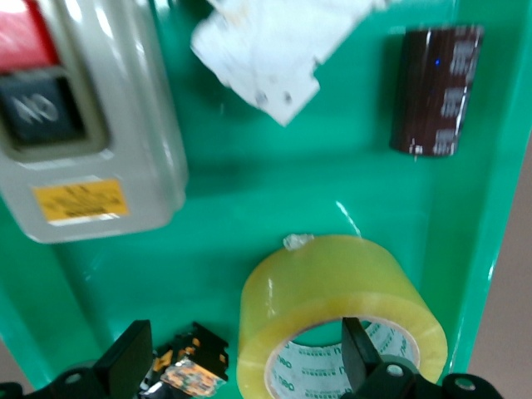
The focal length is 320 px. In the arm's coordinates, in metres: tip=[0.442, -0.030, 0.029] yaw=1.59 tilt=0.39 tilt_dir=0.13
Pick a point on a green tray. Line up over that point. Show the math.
Green tray: pixel (324, 174)
Going straight down, the gripper lands at: (248, 324)
Gap right in the picture ≈ 0.042 m
Gap up in the picture ≈ 0.066 m
Picture right, in the arm's axes = (cos(yaw), sin(yaw)) = (cos(1.59), sin(1.59)) = (-0.019, 1.000)
Picture up, in the arm's axes = (-sin(yaw), cos(yaw)) = (-1.000, -0.019)
Move = gap right × picture right + gap up × picture up = 0.042 × (-0.019, 1.000) + 0.066 × (-1.000, -0.019) = (-0.067, 0.041) m
New position = tip + move = (0.442, -0.030) + (-0.067, 0.041) = (0.375, 0.011) m
Length of the move = √((-0.067)² + 0.041²) = 0.079 m
Lined up before moving (within 0.02 m)? 0.079 ≥ 0.02, so no
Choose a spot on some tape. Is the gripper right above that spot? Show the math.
Tape: pixel (337, 278)
Going straight down, the gripper lands at: (248, 324)
Gap right in the picture ≈ 0.044 m
Gap up in the picture ≈ 0.026 m
Picture right, in the arm's axes = (cos(yaw), sin(yaw)) = (cos(1.59), sin(1.59)) = (-0.019, 1.000)
Picture up, in the arm's axes = (-sin(yaw), cos(yaw)) = (-1.000, -0.019)
Move = gap right × picture right + gap up × picture up = 0.044 × (-0.019, 1.000) + 0.026 × (-1.000, -0.019) = (-0.027, 0.044) m
New position = tip + move = (0.442, -0.030) + (-0.027, 0.044) = (0.415, 0.014) m
Length of the move = √((-0.027)² + 0.044²) = 0.052 m
Lined up (within 0.02 m)? 0.052 ≥ 0.02, so no
